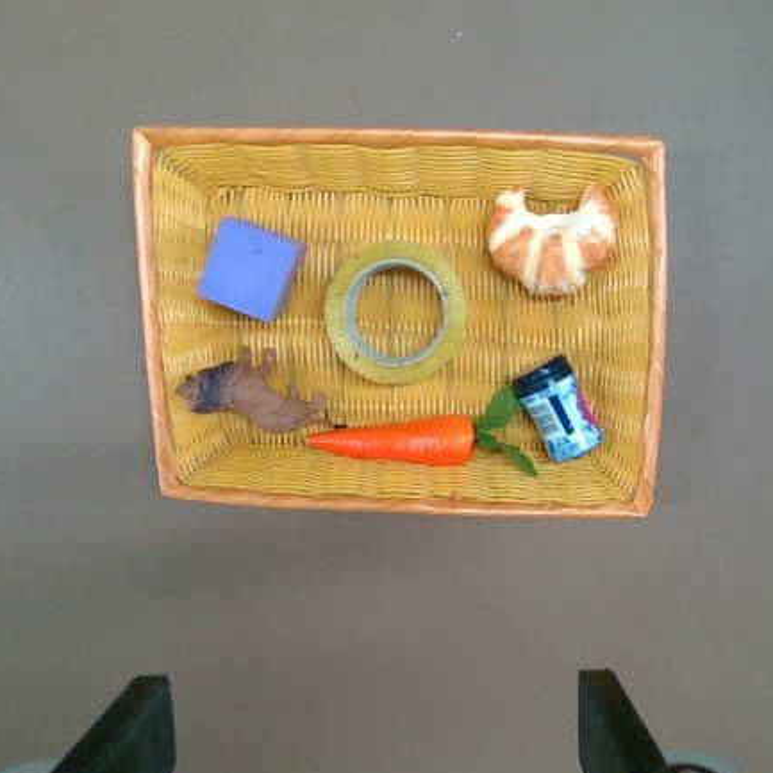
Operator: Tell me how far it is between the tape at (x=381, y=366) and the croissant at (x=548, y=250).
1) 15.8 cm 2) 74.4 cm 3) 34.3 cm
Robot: 1)
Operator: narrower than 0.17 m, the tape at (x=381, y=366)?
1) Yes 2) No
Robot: 1)
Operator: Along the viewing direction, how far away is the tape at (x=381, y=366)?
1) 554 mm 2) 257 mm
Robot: 1)
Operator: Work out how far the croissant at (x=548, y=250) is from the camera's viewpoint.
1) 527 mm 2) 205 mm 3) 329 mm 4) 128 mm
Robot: 1)
